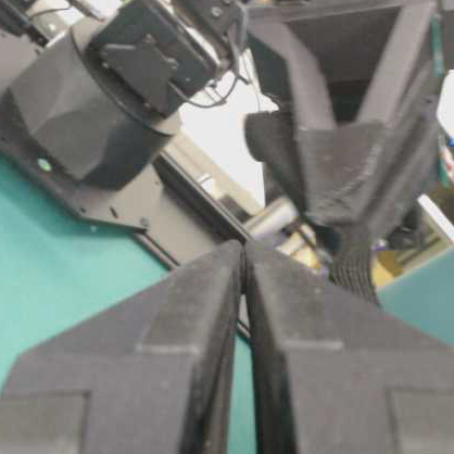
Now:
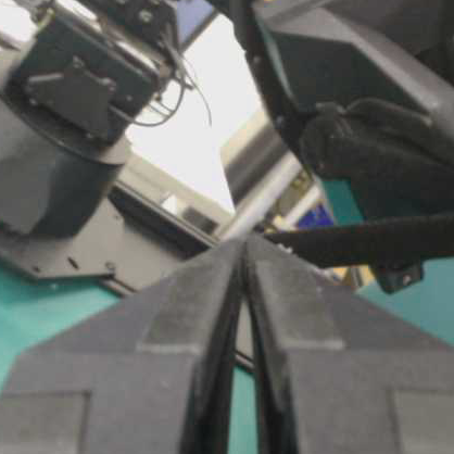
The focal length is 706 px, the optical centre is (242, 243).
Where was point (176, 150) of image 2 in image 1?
[221, 137]
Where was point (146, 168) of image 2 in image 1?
[190, 148]
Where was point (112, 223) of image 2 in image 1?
[152, 187]
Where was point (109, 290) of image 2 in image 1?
[140, 243]
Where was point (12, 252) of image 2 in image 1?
[65, 191]
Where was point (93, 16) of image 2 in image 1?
[171, 3]
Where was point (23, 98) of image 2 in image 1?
[98, 61]
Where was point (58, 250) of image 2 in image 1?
[103, 198]
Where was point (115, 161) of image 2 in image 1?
[166, 131]
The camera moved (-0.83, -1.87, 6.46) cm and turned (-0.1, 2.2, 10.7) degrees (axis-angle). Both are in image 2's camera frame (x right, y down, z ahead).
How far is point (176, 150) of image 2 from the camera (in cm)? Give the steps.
In image 1: (221, 137)
Lens distortion: small
With the camera's turn undone = (221, 137) rotated by (0.1, -2.2, -10.7) degrees = (174, 144)
Disparity in y = 144 - 150 = -6 px, too small to triangulate
Depth ≈ 101.1 cm
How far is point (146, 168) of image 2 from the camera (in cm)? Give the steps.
In image 1: (190, 148)
Lens distortion: small
With the camera's turn undone = (190, 148) rotated by (0.1, -2.2, -10.7) degrees = (146, 160)
Disparity in y = 160 - 168 = -8 px, too small to triangulate
Depth ≈ 89.6 cm
